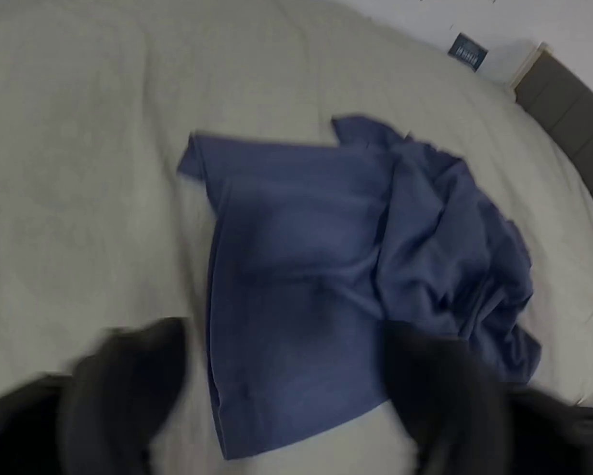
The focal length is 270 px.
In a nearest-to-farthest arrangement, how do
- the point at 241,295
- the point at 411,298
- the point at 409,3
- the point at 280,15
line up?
1. the point at 241,295
2. the point at 411,298
3. the point at 280,15
4. the point at 409,3

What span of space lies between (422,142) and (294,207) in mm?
204

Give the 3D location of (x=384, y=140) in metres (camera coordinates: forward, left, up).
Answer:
(0.285, -0.100, 0.106)

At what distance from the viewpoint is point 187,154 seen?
0.661 ft

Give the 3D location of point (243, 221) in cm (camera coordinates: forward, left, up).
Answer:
(18.4, 3.6, 1.0)

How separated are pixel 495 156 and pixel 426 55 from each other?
1.509ft

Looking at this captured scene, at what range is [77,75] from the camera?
20.2 centimetres

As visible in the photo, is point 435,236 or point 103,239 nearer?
point 103,239

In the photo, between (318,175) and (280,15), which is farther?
(280,15)

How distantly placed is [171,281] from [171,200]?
6.1 cm

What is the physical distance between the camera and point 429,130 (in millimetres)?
365

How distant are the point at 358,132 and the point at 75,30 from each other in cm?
43.8

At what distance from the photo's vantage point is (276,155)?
226mm

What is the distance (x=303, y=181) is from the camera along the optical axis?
0.220 meters

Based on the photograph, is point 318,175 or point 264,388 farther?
point 318,175

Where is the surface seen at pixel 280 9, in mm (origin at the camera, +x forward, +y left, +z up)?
(456, 32, 492)

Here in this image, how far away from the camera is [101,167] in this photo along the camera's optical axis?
174mm

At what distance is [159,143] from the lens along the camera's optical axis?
0.202 metres

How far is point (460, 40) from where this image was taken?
793 millimetres

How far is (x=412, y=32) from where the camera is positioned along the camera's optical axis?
0.806m

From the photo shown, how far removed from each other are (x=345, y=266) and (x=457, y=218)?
5.16 inches

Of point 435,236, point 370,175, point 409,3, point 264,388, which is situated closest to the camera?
point 264,388

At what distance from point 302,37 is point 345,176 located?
1.098 feet
